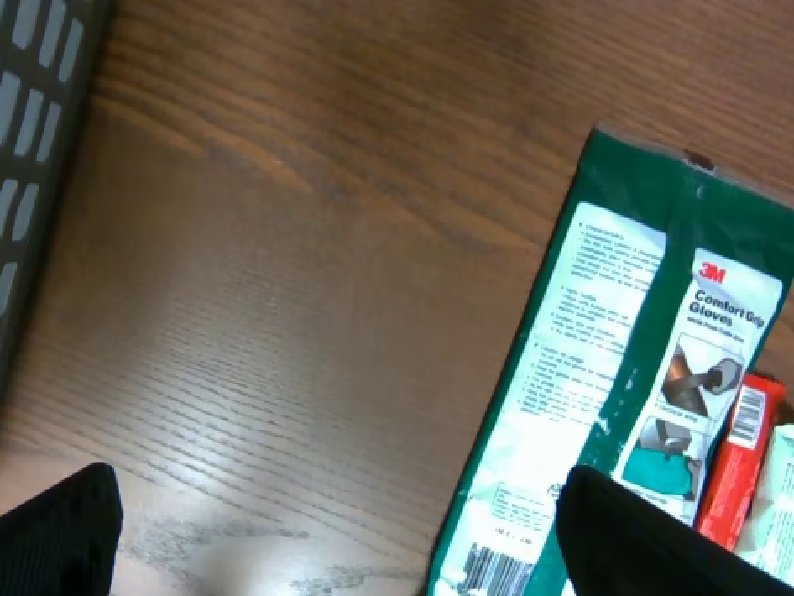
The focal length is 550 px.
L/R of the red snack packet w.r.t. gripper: Right.
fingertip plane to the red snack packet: 164 mm.
